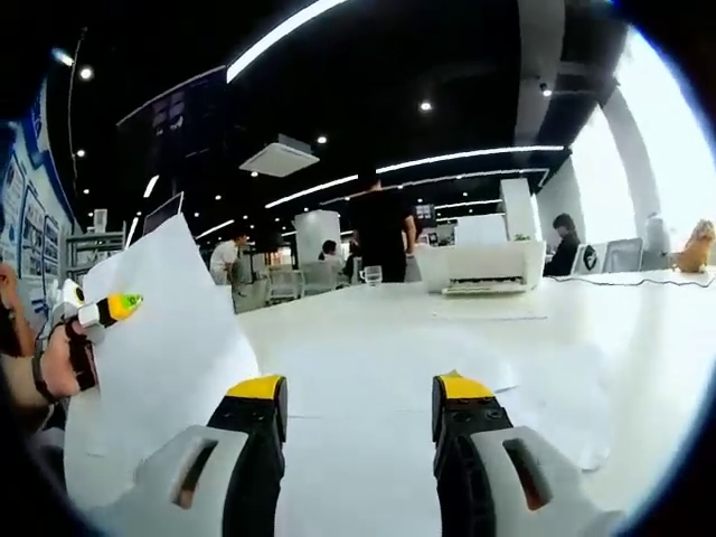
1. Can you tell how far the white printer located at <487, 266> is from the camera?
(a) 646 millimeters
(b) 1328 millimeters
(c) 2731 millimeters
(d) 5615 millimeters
(a)
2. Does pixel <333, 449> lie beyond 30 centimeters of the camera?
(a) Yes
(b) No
(b)
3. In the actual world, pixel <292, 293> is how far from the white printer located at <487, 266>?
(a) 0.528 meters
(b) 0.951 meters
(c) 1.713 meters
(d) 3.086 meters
(d)
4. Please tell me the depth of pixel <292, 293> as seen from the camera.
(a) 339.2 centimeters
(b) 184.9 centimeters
(a)
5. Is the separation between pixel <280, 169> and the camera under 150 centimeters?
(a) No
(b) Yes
(a)
